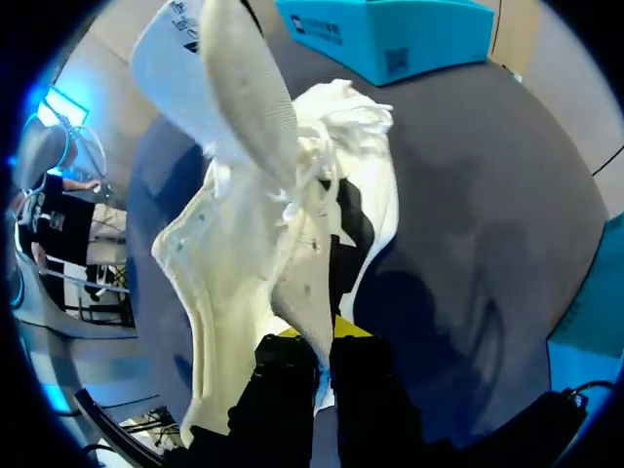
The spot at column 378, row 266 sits 18.7 cm from the camera.
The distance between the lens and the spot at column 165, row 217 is 29.4 cm.
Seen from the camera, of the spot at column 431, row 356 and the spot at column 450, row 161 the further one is the spot at column 450, row 161.
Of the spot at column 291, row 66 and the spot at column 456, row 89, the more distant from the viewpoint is the spot at column 291, row 66.
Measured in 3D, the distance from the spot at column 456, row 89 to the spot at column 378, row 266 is 29.6 cm.
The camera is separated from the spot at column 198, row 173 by 28.8 cm.
